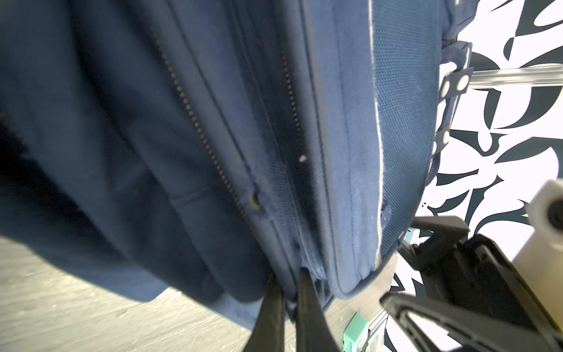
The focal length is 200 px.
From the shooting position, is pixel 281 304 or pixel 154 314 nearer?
pixel 281 304

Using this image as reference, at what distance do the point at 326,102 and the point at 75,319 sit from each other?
175 millimetres

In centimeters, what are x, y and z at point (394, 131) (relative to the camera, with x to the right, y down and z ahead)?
(6.1, -2.0, 11.4)

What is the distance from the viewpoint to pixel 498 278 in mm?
140

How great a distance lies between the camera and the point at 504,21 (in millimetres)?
435

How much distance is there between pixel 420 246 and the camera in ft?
0.652

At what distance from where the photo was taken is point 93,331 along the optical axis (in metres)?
0.121

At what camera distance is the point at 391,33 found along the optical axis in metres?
0.089

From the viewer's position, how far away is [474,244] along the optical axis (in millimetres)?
178

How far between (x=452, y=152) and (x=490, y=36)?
31.0cm

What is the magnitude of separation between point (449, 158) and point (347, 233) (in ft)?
2.516

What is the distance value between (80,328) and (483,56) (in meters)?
0.873

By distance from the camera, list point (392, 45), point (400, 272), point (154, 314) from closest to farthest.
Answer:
point (392, 45)
point (154, 314)
point (400, 272)

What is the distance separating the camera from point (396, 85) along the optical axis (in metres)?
0.103

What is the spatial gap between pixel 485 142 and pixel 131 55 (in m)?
0.845

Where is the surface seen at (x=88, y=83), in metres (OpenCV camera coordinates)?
(-0.057, -0.023, 0.056)

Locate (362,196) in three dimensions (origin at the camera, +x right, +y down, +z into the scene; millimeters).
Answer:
(30, 10, 81)

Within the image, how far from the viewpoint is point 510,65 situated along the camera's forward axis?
0.549m

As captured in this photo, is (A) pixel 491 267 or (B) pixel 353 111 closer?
(B) pixel 353 111

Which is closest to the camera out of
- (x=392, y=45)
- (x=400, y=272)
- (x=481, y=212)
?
(x=392, y=45)

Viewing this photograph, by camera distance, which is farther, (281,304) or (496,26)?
(496,26)

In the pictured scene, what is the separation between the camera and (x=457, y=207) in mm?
627

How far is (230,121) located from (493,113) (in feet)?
2.780
